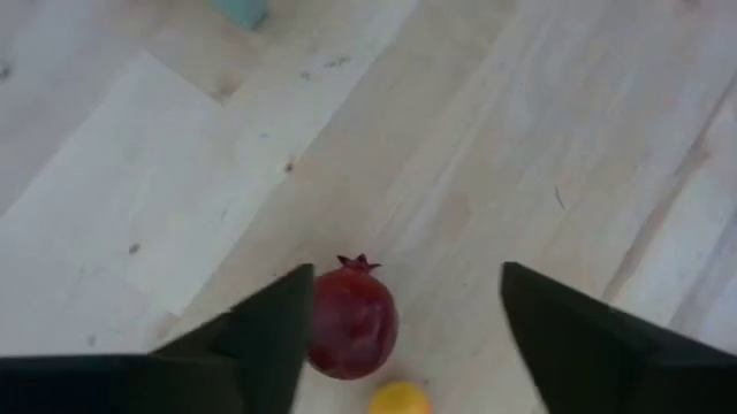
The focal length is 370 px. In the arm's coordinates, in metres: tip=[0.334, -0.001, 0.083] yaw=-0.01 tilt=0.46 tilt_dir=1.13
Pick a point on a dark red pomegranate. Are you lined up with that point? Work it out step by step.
Dark red pomegranate: at (354, 312)
Where the gripper would land: (359, 259)
Gap right in the picture ≈ -0.008 m
Gap up in the picture ≈ -0.020 m
Picture right, in the arm's axes = (cos(yaw), sin(yaw)) = (cos(-0.01), sin(-0.01)) = (1.000, -0.010)
Picture up, in the arm's axes = (-sin(yaw), cos(yaw)) = (0.010, 1.000)
Move = gap right × picture right + gap up × picture up = -0.008 × (1.000, -0.010) + (-0.020) × (0.010, 1.000) = (-0.008, -0.020) m
New position = tip + move = (0.334, -0.001) + (-0.008, -0.020) = (0.326, -0.021) m
Distance to move = √((-0.008)² + (-0.020)²) = 0.022 m
Lined up (within 0.02 m)? 0.022 ≥ 0.02, so no
